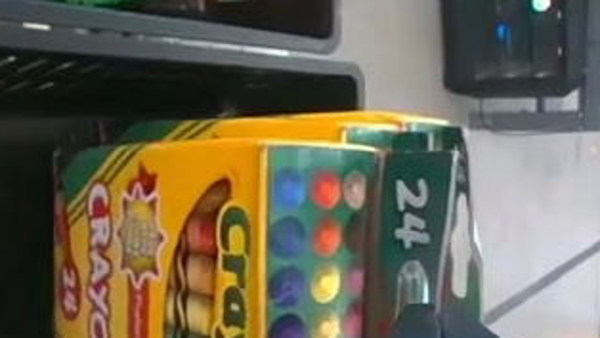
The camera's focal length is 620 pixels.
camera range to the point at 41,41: 14 cm.
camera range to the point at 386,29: 205 cm.
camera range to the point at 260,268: 13 cm.
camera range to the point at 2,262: 19 cm.
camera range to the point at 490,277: 270 cm.
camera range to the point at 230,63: 18 cm.
